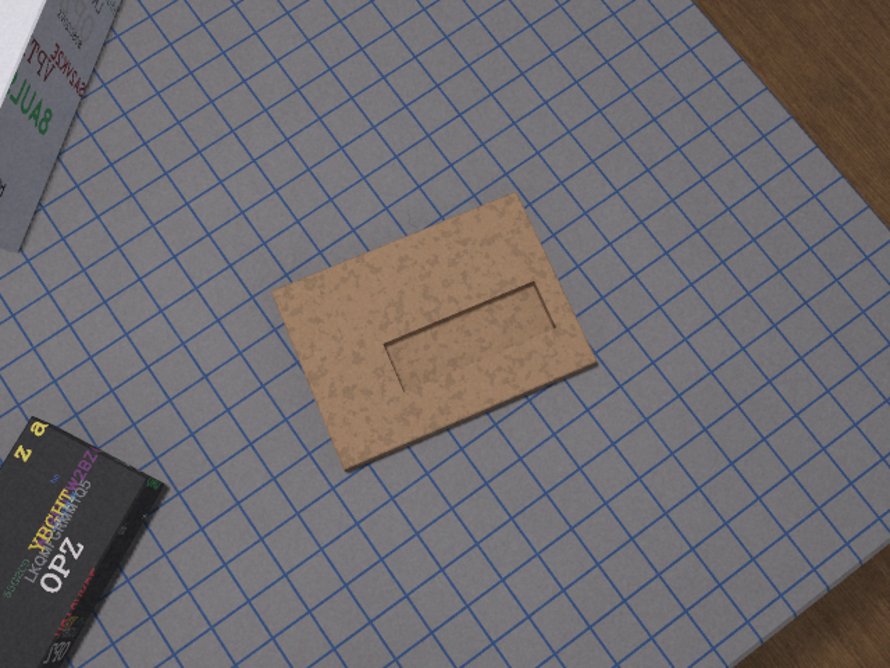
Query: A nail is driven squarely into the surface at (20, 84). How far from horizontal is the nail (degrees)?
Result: 0°
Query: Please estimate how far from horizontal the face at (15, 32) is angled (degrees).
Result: 0°
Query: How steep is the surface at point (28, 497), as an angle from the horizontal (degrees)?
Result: 0°
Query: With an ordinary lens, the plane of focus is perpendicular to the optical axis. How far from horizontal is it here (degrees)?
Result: 14°
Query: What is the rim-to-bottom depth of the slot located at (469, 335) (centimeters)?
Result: 0.6 centimetres
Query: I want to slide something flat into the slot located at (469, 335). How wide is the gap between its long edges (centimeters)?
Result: 2.0 centimetres
